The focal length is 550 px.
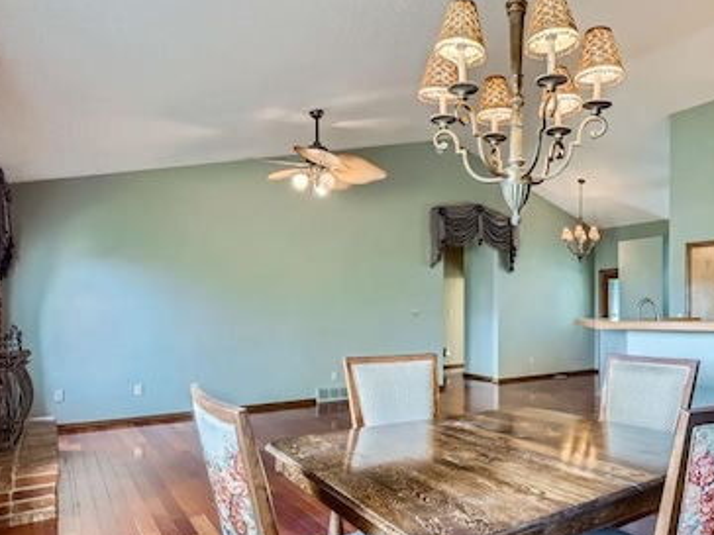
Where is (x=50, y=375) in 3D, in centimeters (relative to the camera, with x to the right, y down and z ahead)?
(-279, 105, 571)

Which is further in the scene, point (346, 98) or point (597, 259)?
point (597, 259)

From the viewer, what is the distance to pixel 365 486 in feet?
4.74

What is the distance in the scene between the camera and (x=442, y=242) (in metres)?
7.33

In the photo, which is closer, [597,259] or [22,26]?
[22,26]

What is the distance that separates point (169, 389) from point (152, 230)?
164 centimetres

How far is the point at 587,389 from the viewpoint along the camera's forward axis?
728 centimetres

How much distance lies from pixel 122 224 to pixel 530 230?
5544mm

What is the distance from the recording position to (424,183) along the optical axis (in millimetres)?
7401

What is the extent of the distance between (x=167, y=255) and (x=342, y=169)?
228 cm

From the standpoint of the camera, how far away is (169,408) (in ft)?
20.0

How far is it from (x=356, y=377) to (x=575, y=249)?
6.63 m

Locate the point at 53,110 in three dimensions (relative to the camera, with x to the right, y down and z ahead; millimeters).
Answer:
(-1784, -925, 3880)

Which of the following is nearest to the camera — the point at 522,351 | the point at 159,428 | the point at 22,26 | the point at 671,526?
the point at 671,526

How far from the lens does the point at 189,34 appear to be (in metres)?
3.07

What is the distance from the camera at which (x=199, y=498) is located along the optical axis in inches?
140

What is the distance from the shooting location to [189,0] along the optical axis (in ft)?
9.02

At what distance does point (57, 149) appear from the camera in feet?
15.7

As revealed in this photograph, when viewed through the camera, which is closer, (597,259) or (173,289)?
(173,289)

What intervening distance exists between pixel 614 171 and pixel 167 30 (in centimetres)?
593

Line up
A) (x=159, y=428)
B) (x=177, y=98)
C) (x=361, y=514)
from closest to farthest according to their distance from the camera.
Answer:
1. (x=361, y=514)
2. (x=177, y=98)
3. (x=159, y=428)

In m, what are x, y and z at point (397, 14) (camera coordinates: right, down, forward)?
(0.25, -1.35, 3.14)

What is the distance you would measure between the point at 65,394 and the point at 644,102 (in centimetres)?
630
